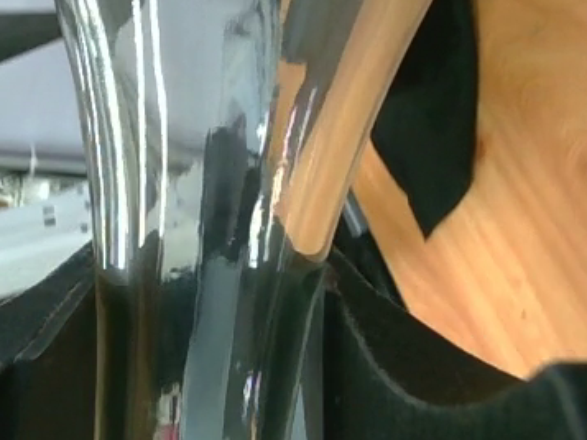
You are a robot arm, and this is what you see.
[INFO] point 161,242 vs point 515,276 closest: point 161,242
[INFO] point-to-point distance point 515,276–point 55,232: 304 millimetres
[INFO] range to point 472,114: 432 millimetres
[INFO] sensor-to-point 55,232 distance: 492 millimetres
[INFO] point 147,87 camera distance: 90 millimetres
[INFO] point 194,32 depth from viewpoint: 85 millimetres
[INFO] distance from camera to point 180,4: 83 millimetres
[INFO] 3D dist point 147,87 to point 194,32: 11 millimetres
